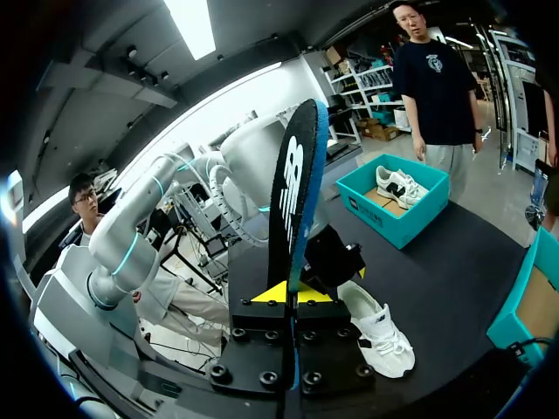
The spot at pixel x=169, y=108 is at a depth of 3.23 m.
The vector from the spot at pixel x=340, y=138 to the spot at pixel x=346, y=129 has a length of 0.39 m.
Of the spot at pixel x=346, y=129 and the spot at pixel x=175, y=239, the one nearer the lens is the spot at pixel x=175, y=239.
Of the spot at pixel x=329, y=85 and the spot at pixel x=389, y=114, the one with the larger depth is the spot at pixel x=329, y=85.
The straight-line distance between the spot at pixel x=169, y=108 and the spot at pixel x=175, y=239 is 3.74 m.
The spot at pixel x=340, y=138 sits 4.10 m from the camera.
The vector from the spot at pixel x=389, y=114 to the spot at pixel x=202, y=230 has a length of 3.97 m.
Judging by eye, the spot at pixel x=202, y=230 is 2.00 m from the camera.
